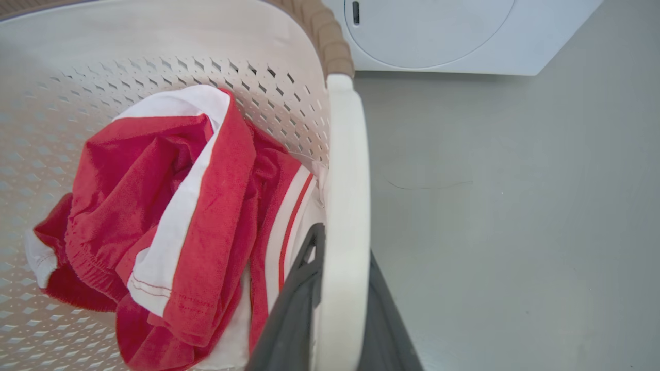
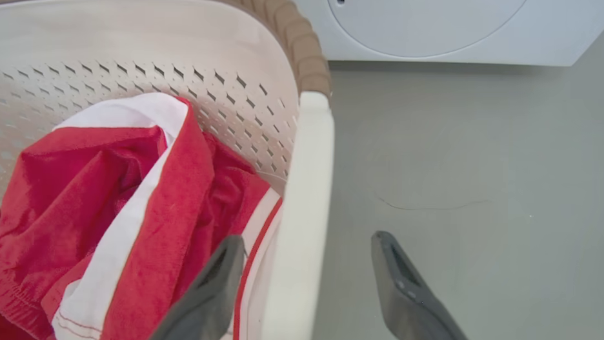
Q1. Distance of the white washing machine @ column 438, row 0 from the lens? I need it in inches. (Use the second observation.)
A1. about 6.2 inches

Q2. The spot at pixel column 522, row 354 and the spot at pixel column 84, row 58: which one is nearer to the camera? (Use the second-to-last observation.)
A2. the spot at pixel column 84, row 58

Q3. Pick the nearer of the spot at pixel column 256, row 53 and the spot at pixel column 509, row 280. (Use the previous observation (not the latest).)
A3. the spot at pixel column 256, row 53

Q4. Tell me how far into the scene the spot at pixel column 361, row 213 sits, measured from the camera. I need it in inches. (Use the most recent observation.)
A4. about 8.8 inches

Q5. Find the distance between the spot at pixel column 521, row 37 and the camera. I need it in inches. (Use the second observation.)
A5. about 6.7 inches

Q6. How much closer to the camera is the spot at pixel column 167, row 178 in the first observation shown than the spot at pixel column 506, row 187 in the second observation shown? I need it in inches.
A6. 1.3 inches

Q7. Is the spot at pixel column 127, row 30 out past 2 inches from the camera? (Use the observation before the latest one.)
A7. yes

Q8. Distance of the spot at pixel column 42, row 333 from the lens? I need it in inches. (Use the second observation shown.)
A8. about 6.8 inches

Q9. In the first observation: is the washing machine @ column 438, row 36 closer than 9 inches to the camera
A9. yes

